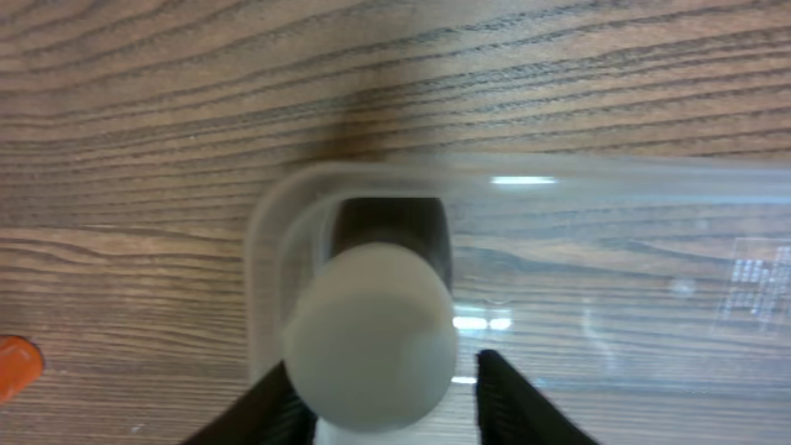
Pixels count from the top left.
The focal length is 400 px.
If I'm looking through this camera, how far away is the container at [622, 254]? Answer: Approximately 17.9 centimetres.
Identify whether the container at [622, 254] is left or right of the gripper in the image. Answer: Right, as far as I can tell.
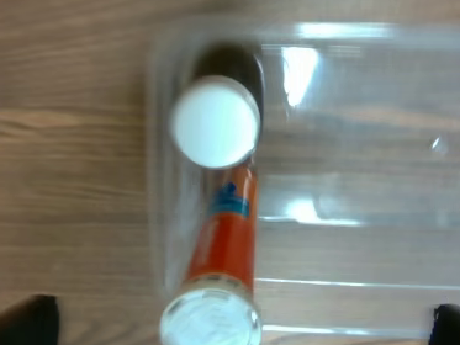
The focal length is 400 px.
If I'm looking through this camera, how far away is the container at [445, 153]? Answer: Approximately 25.3 centimetres.
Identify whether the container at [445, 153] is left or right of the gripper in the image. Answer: Right, as far as I can tell.
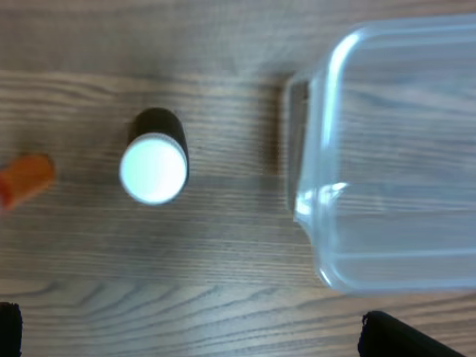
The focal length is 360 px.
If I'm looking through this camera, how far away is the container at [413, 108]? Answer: Approximately 25.7 centimetres.
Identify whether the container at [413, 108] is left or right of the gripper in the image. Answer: Right, as far as I can tell.
